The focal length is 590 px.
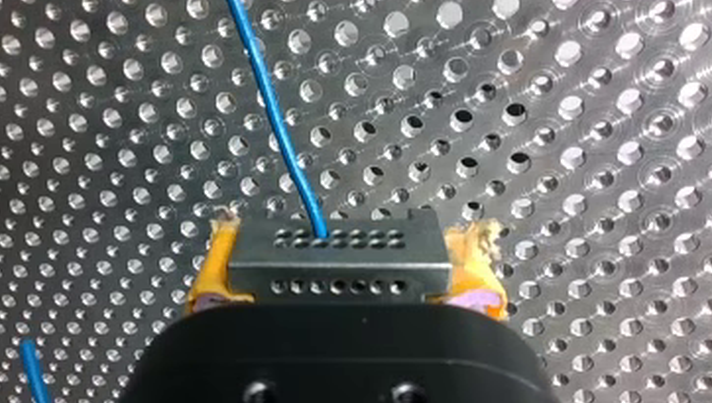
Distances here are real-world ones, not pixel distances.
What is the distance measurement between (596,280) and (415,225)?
0.520ft

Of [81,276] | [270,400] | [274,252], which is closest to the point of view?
[270,400]

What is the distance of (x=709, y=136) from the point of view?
8.59 inches

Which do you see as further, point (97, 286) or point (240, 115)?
point (97, 286)

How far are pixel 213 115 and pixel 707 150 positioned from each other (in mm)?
198

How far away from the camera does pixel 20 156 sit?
0.301 m

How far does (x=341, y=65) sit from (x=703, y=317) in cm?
18.2

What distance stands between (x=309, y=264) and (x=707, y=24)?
17.1 centimetres

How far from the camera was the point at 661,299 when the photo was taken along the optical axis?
0.251 meters

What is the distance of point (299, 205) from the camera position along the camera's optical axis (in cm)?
27.3

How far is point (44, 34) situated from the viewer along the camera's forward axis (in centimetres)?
26.9

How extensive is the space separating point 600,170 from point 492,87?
5.3 cm

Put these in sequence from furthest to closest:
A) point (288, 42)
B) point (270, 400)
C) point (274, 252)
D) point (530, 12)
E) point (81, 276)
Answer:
1. point (81, 276)
2. point (288, 42)
3. point (530, 12)
4. point (274, 252)
5. point (270, 400)

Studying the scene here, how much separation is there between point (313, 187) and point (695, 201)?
0.153 metres

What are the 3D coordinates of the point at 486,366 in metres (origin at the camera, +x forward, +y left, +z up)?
(0.077, -0.017, -0.021)

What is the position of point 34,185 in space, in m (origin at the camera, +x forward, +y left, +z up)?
(0.307, 0.170, 0.008)

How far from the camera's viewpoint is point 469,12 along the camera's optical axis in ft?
0.718

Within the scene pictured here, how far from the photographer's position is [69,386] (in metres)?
0.377

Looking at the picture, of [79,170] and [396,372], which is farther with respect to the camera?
[79,170]

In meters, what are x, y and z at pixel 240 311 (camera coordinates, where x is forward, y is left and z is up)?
(0.085, 0.017, -0.016)

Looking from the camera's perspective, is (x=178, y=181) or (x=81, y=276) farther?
(x=81, y=276)

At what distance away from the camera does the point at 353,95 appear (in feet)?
0.798

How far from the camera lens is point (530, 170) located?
239 millimetres
